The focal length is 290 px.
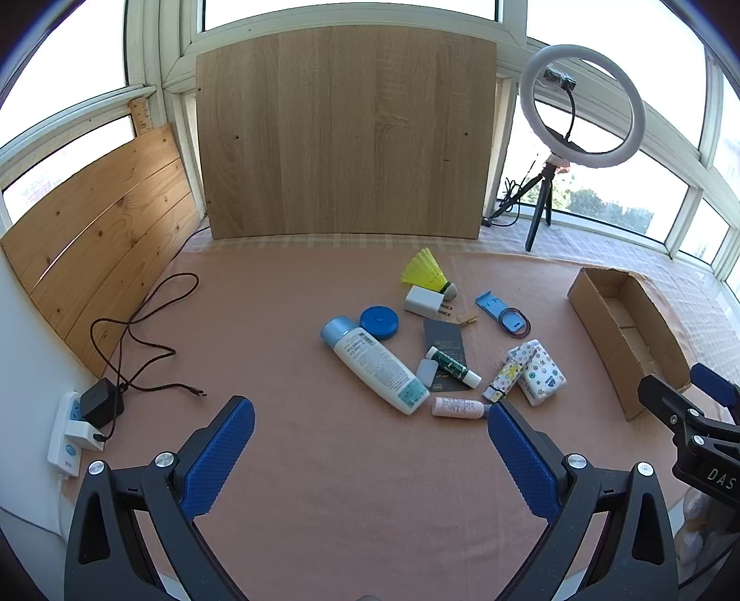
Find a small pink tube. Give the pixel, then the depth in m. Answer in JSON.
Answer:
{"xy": [458, 408], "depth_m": 0.273}

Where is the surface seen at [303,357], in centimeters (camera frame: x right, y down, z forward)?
(-8.3, 5.2, 33.5)

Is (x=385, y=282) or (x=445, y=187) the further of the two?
(x=445, y=187)

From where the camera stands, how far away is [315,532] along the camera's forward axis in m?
0.200

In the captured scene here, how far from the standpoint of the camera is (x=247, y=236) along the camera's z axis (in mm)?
523

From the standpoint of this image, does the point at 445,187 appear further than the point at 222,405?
Yes

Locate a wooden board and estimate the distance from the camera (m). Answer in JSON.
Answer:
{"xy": [342, 134], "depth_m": 0.413}

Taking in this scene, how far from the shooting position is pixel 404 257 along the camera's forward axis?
1.566ft

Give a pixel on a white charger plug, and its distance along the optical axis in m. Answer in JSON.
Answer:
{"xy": [423, 302], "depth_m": 0.371}

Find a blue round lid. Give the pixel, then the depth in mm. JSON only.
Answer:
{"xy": [379, 321], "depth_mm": 359}

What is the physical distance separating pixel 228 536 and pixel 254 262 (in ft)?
1.383

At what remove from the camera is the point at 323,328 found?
1.109 ft

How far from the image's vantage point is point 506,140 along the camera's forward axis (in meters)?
0.464

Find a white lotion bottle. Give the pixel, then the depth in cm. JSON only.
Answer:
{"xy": [375, 365], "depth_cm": 30.1}

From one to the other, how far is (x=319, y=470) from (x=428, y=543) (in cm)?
12.8

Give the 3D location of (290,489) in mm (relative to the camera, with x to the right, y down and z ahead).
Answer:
(-78, 168, 228)

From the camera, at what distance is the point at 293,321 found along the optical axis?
14.71 inches

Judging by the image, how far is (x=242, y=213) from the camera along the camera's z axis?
0.493 meters

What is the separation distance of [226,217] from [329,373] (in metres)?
0.399

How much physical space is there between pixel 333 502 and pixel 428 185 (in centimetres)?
49.6

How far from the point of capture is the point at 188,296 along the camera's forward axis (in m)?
0.405

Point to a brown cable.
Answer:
(120, 368)

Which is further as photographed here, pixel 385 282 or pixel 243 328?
pixel 385 282
